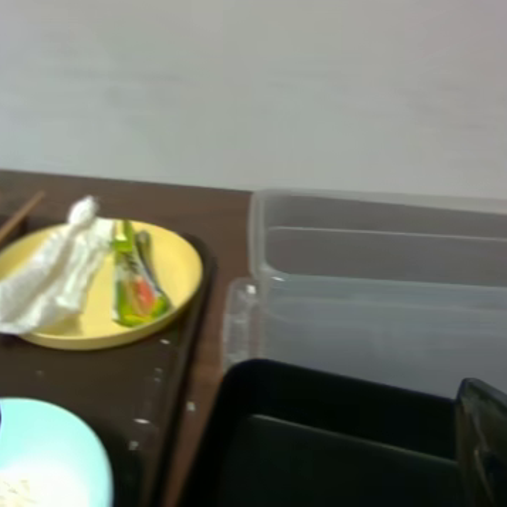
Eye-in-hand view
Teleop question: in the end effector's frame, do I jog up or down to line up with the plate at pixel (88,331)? down
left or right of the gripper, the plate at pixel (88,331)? left
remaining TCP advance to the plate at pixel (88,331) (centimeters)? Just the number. 22.8
